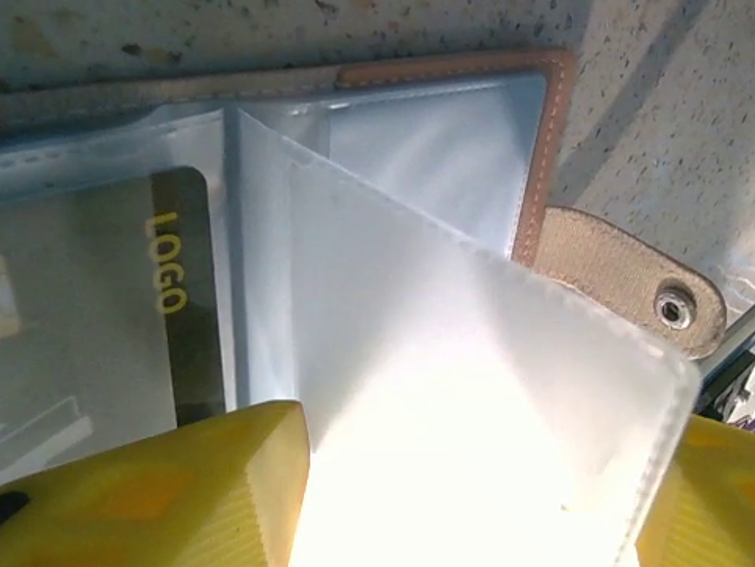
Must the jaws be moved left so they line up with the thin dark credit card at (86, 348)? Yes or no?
yes
